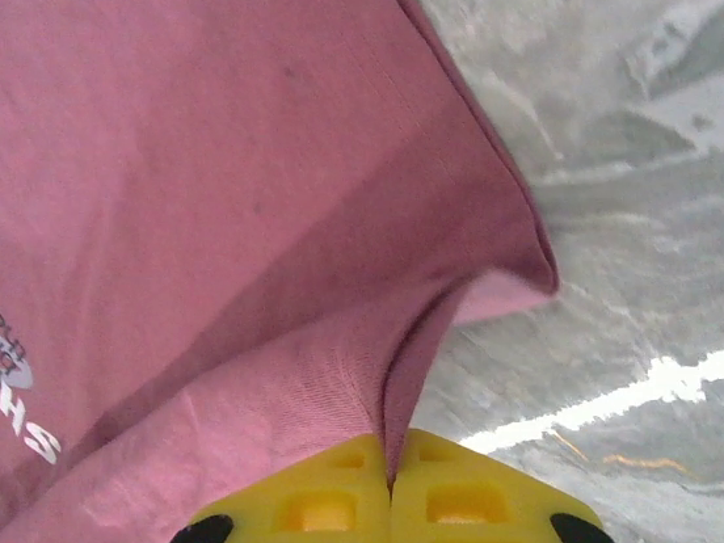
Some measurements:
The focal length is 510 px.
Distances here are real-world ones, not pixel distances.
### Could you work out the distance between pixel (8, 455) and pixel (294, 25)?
15.0 inches

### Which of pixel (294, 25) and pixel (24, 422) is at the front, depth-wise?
Pixel (294, 25)

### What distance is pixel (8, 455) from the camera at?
14.8 inches

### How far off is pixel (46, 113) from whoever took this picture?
9.1 inches

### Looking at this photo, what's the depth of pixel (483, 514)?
2.8 inches

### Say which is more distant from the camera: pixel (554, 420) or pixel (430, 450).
Pixel (554, 420)

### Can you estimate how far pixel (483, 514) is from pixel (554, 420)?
3.7 inches

